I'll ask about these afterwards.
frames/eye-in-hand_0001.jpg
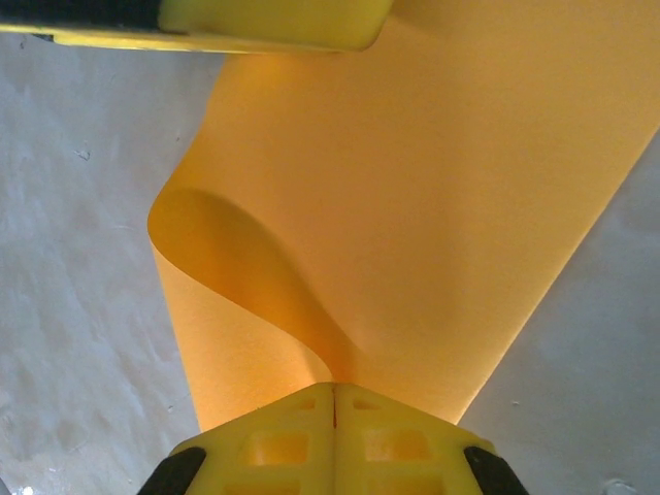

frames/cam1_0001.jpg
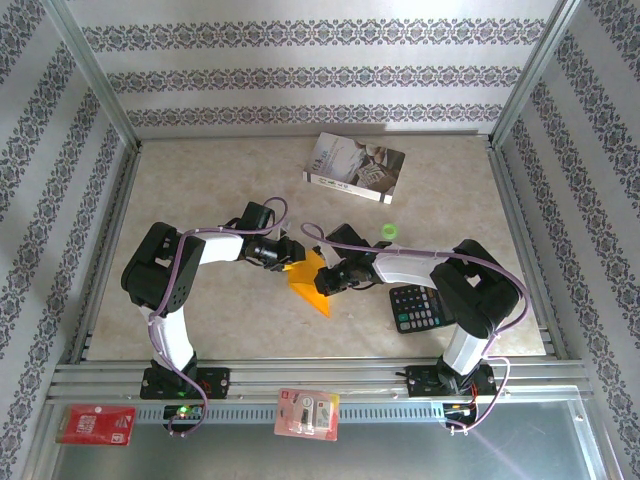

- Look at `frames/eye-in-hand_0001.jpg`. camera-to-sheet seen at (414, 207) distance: 0.089 metres
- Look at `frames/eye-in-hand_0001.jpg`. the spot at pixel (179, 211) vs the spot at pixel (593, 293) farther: the spot at pixel (179, 211)
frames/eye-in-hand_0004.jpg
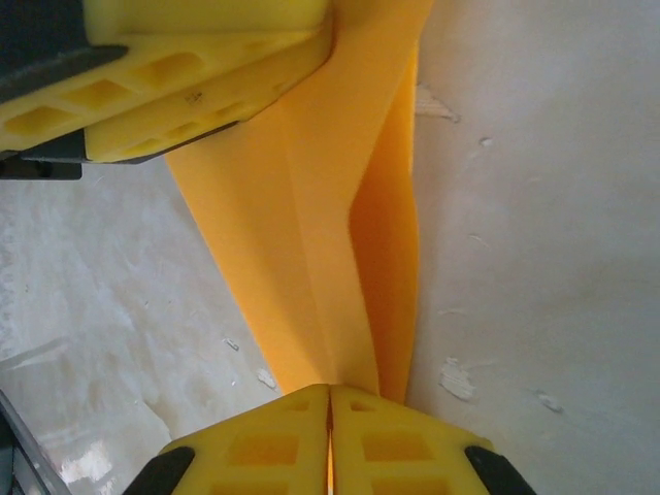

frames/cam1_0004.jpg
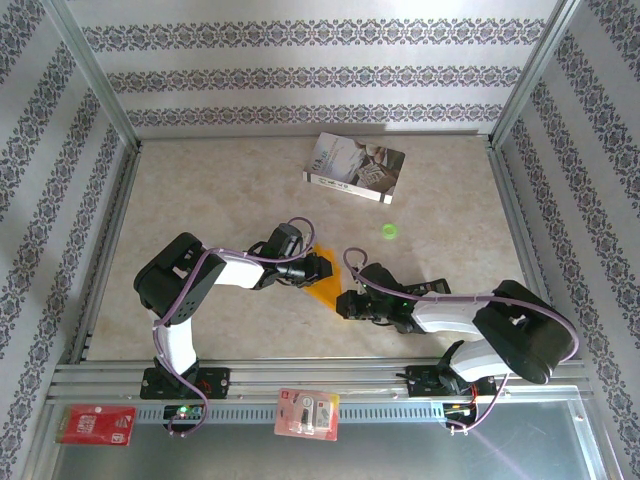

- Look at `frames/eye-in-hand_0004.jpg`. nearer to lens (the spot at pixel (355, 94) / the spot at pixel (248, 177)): the spot at pixel (355, 94)
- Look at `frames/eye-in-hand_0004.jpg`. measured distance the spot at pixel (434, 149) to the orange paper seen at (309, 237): 0.034 metres
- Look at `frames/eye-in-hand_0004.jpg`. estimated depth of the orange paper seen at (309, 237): 0.095 metres
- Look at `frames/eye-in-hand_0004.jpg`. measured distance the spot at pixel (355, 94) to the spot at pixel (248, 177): 0.038 metres
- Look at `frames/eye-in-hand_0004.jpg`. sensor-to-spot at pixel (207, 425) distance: 0.131 metres
